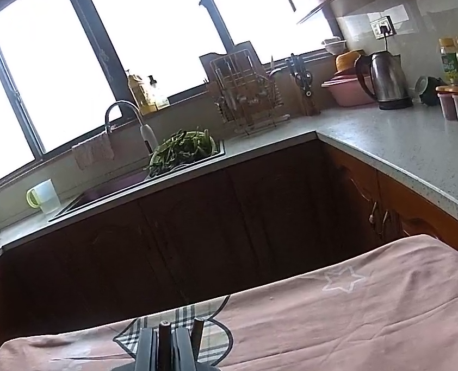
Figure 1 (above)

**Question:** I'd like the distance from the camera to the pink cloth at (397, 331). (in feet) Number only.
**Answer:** 1.0

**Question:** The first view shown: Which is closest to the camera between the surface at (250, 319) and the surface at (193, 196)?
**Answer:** surface at (250, 319)

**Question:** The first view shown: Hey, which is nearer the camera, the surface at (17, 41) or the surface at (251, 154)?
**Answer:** surface at (251, 154)

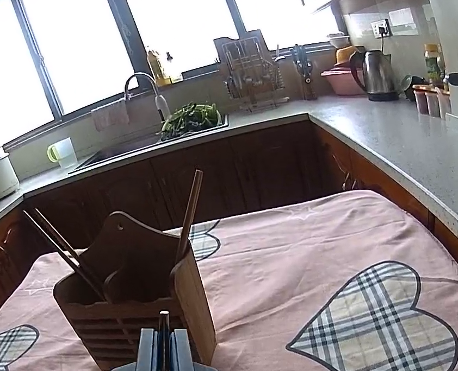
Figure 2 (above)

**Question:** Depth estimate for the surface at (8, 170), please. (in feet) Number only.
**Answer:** 5.3

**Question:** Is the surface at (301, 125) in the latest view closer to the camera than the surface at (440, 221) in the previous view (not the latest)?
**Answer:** no

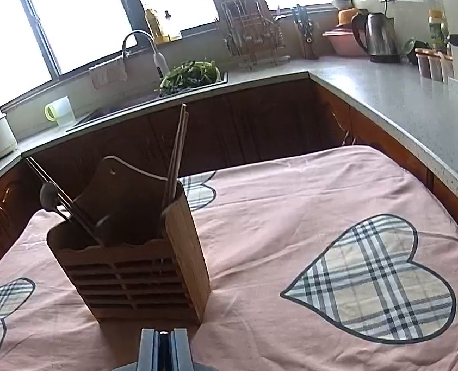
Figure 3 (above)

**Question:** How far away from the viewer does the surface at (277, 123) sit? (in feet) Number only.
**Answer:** 4.7

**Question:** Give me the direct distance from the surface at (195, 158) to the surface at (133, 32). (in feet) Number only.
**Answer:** 2.7

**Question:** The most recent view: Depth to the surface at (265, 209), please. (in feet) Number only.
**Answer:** 1.8

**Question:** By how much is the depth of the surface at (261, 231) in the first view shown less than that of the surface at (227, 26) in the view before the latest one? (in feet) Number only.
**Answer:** 2.2

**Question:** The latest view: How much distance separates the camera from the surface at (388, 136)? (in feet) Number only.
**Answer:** 2.3

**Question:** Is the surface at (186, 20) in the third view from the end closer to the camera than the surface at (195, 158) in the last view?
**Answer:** no

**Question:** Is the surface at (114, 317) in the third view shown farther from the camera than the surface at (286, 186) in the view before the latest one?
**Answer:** no

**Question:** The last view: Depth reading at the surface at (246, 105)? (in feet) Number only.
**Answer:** 4.6

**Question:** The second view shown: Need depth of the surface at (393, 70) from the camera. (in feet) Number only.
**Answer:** 4.4

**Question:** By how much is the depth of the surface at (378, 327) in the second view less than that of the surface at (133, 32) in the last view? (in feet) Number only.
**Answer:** 4.4

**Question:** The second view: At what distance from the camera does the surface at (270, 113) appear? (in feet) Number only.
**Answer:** 5.0

